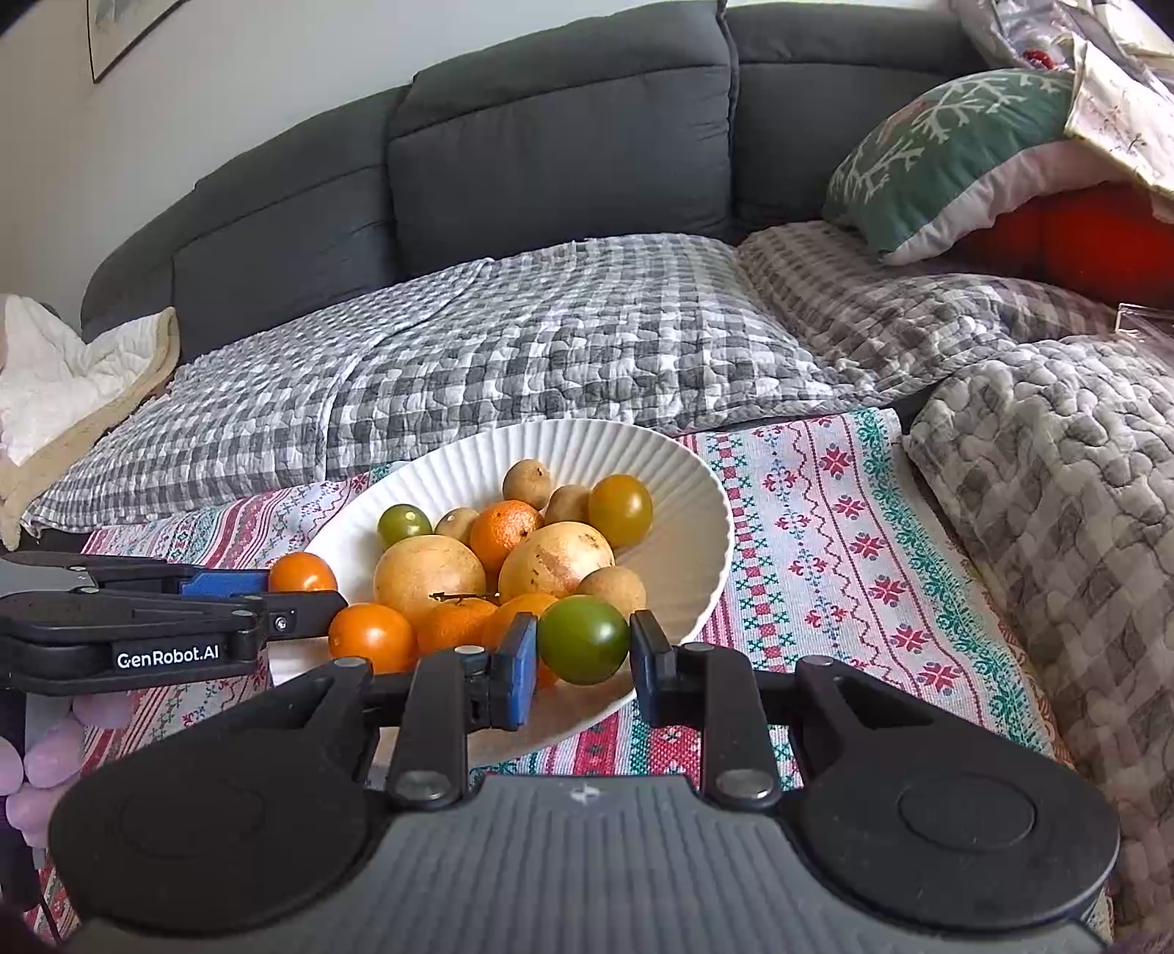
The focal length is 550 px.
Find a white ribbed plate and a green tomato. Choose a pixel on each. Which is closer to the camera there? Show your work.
White ribbed plate: at (682, 558), depth ≈ 20.9 cm
Green tomato: at (580, 630), depth ≈ 13.4 cm
Comparison: 13.4 < 20.9
Answer: green tomato
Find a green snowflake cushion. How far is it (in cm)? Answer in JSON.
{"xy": [980, 144], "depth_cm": 25.4}
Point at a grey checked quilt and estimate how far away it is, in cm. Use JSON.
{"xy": [666, 332], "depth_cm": 35.6}
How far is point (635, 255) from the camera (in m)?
0.623
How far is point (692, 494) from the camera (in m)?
0.232
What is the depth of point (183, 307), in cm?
89.4
